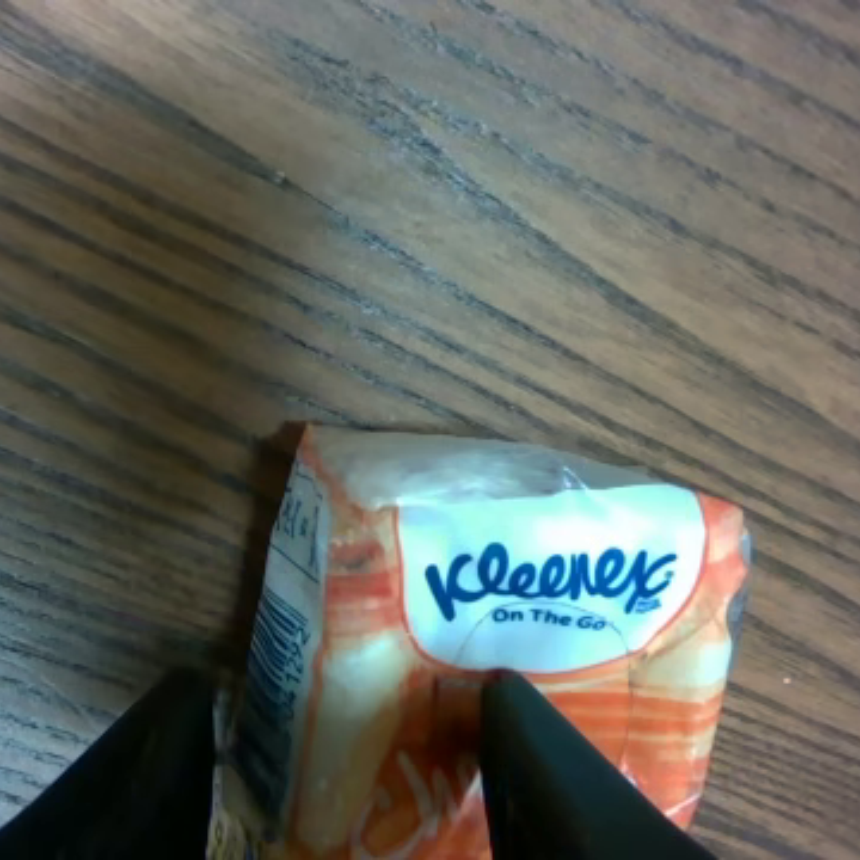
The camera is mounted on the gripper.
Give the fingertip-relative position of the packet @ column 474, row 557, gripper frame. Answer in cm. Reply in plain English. The end effector reaches the packet with its fingertips after moving 1.3 cm to the right, 2.4 cm up and 0.2 cm back.
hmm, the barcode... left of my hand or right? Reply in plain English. In the photo, the barcode is found to the left of the gripper.
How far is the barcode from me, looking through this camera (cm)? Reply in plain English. Looking through the camera, the barcode is about 8.8 cm away.
